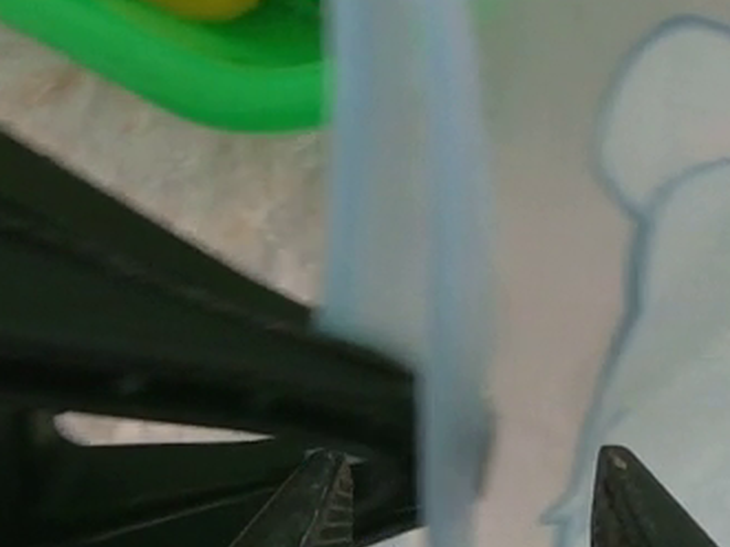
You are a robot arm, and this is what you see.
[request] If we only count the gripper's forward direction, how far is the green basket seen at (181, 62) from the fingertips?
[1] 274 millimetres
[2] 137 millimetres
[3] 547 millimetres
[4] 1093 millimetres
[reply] [2] 137 millimetres
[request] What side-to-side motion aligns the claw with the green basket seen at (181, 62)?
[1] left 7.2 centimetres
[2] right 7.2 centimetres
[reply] [1] left 7.2 centimetres
